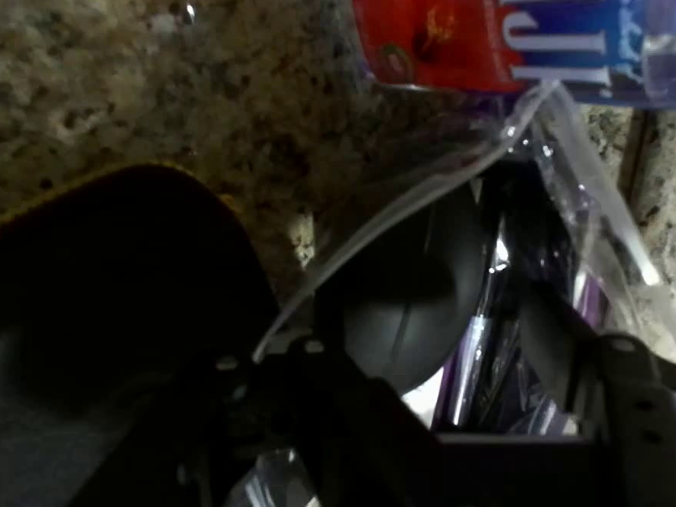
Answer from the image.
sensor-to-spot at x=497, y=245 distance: 21.4 cm
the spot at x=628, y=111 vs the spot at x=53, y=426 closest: the spot at x=53, y=426
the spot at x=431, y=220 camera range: 17.0 cm
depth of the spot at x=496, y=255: 21.4 cm
